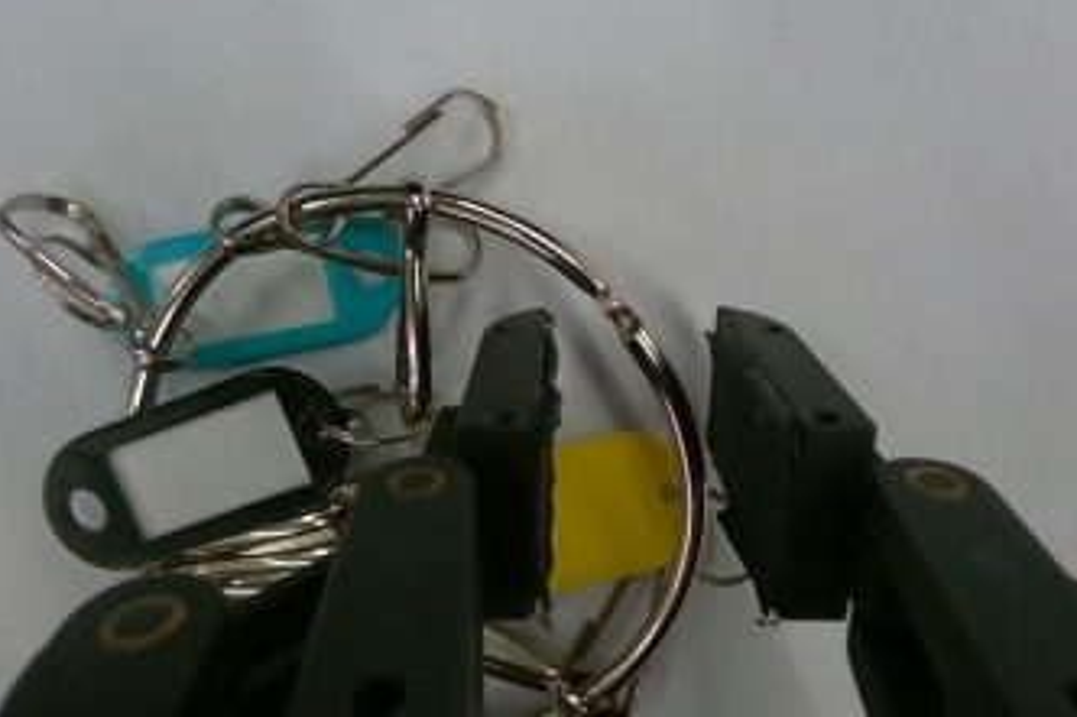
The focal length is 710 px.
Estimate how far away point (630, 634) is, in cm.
11.3
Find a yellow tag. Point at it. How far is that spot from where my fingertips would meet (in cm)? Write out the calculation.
Where the fingertips would meet: pixel (628, 368), depth ≈ 11.2 cm
Yellow tag: pixel (617, 498), depth ≈ 11.1 cm
Forward = object depth − fingertip depth = 11.1 − 11.2 = -0.1 cm
Right of the fingertips ≈ -0.2 cm
Down from the fingertips ≈ 2.0 cm
Distance = √(forward² + right² + down²) = √((-0.1)² + (-0.2)² + 2.0²) = 2.0 cm
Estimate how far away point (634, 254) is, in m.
0.119
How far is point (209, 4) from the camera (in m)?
0.119
